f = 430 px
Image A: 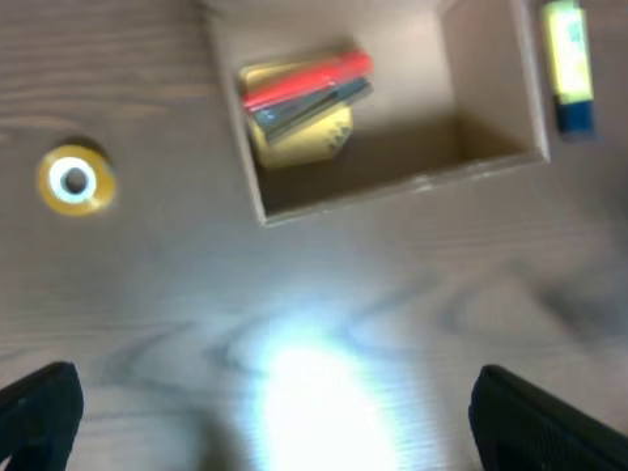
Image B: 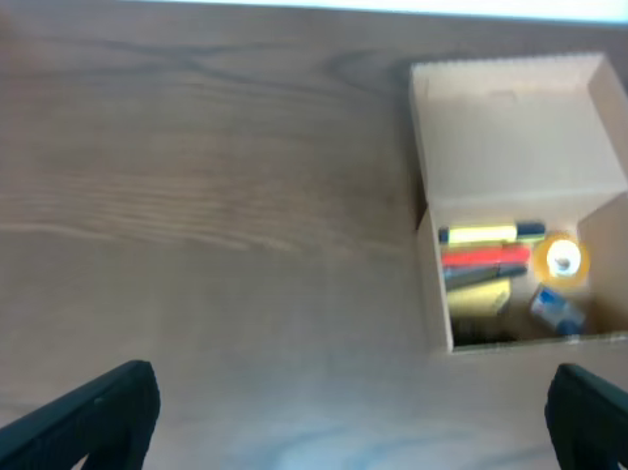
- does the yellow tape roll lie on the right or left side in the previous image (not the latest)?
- Left
